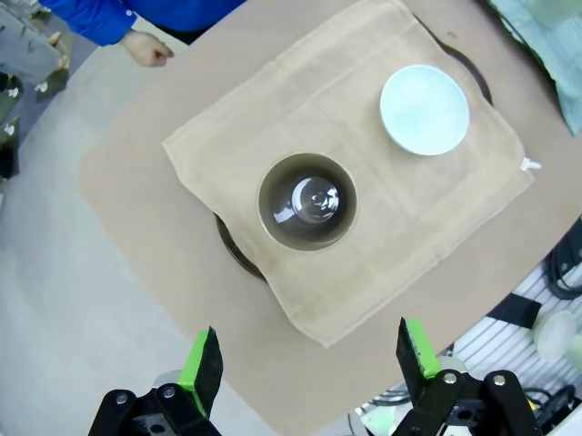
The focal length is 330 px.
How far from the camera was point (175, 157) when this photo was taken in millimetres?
449

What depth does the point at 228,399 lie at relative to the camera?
1359 millimetres

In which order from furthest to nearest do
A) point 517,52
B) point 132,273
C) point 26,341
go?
point 26,341 → point 132,273 → point 517,52

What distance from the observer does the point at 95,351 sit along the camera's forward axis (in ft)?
4.596

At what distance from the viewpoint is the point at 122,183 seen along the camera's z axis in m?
0.462

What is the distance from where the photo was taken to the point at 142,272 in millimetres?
468

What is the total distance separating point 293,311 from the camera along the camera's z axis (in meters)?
0.427

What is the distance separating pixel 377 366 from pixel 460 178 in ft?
0.958

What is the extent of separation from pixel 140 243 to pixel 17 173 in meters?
1.689

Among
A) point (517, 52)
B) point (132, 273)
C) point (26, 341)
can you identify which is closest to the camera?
point (517, 52)

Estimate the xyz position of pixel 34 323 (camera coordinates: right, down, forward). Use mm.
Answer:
(-1493, 584, 1445)

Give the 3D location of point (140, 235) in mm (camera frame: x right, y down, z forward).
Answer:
(-226, 18, 464)

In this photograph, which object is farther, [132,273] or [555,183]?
[132,273]

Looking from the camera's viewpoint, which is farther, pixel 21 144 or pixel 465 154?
pixel 21 144

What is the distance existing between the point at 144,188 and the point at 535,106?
61.7 cm

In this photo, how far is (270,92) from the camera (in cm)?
41.1

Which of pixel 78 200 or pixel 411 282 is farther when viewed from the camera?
pixel 78 200

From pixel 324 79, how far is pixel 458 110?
0.585 feet

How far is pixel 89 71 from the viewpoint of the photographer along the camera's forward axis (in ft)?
4.444

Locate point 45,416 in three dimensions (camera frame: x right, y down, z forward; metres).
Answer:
(-1.685, 1.332, 1.526)

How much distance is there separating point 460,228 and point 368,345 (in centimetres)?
21.0

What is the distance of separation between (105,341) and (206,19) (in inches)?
58.92

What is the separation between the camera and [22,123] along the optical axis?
4.504ft
